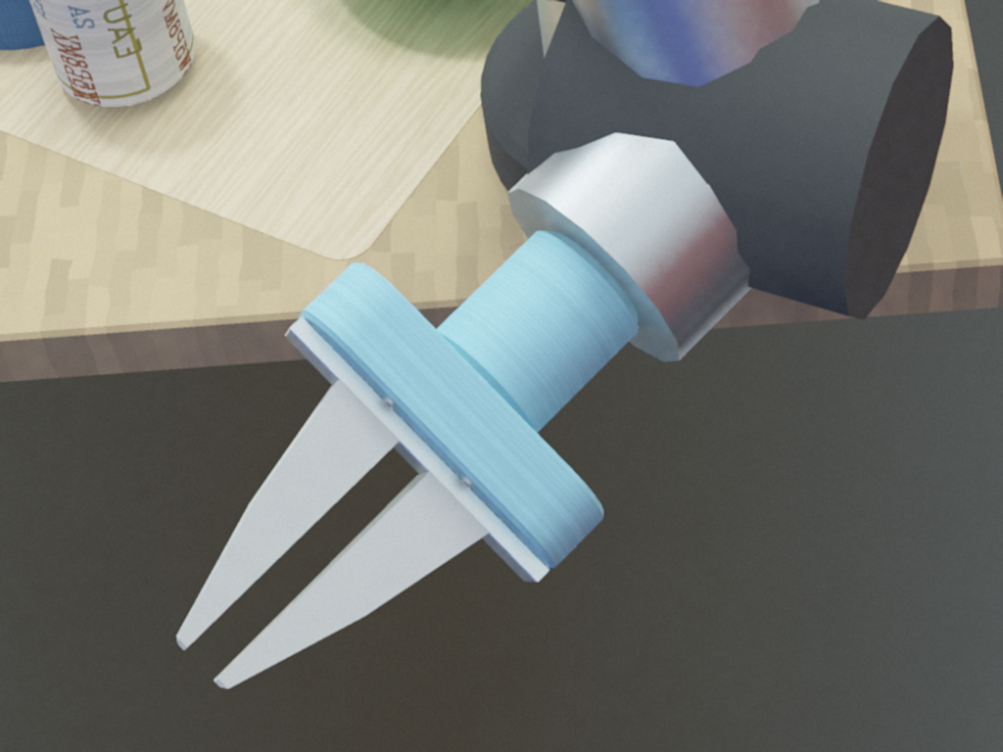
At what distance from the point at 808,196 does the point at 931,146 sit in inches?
3.42

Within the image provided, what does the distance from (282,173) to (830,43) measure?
31.5 centimetres

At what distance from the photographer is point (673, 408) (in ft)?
5.63

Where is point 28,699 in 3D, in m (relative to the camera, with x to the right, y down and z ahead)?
(-0.327, 0.224, 1.620)

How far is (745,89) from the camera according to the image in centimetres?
71.0

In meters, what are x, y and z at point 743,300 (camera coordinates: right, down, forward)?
(0.094, -0.029, 0.910)

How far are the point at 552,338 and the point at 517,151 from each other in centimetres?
20.4

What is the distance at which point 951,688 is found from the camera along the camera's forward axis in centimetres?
154.9

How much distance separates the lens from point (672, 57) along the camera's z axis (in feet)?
2.34

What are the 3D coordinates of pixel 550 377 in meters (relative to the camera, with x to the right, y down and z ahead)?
(0.015, 0.000, 0.723)

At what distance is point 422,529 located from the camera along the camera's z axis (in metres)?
0.72

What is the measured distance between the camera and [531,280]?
0.73 m

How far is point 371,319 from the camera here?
70.9cm

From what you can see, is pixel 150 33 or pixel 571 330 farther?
pixel 150 33

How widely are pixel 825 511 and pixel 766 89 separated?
967 mm

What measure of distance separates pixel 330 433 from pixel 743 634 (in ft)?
3.00

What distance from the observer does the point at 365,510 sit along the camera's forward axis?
1689 mm

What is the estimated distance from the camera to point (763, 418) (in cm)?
170.1

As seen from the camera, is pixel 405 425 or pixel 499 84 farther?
pixel 499 84

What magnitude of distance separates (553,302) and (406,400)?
0.06 meters
